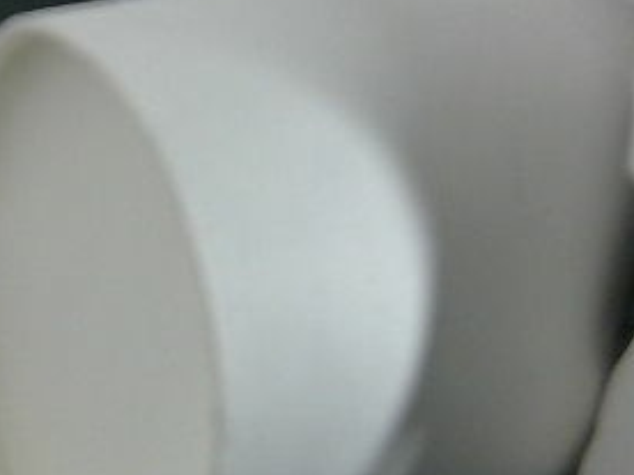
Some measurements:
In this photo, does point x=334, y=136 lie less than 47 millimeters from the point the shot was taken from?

no

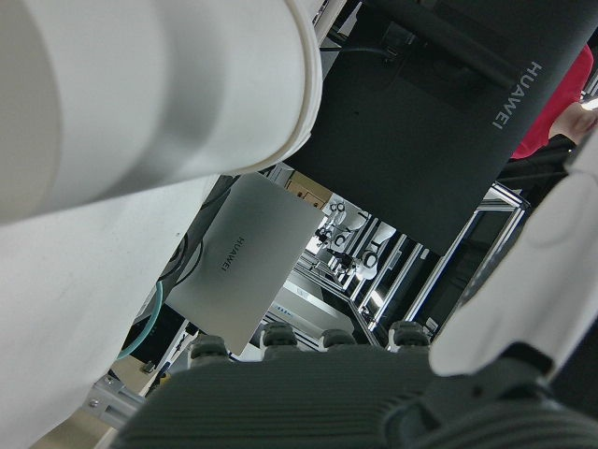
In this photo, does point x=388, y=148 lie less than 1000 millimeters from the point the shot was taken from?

yes

